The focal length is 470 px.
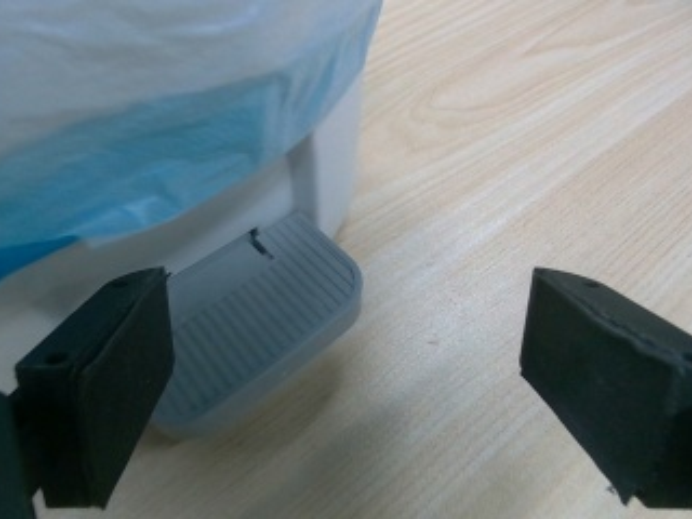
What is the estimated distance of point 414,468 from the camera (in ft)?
0.434

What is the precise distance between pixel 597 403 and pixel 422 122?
0.553 ft

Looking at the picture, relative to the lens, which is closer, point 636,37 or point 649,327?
point 649,327

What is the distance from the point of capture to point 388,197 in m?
0.193

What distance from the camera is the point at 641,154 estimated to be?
208 mm

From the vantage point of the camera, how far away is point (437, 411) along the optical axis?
0.466 ft

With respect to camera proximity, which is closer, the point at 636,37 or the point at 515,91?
the point at 515,91

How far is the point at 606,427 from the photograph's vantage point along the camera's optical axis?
2.96 inches

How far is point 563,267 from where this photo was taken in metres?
0.173

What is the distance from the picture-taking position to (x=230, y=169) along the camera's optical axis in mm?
97

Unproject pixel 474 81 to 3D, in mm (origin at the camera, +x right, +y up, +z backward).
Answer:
(64, 90, -241)

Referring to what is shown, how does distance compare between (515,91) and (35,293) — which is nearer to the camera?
(35,293)

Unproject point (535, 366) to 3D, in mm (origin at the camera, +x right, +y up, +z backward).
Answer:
(36, -21, -93)

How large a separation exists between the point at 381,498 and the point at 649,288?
11.6 cm

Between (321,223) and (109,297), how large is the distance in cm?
8.4

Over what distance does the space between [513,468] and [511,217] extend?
9.3cm

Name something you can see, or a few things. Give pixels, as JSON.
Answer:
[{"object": "blue-edged liner", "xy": [68, 163]}]

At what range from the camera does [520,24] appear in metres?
0.273
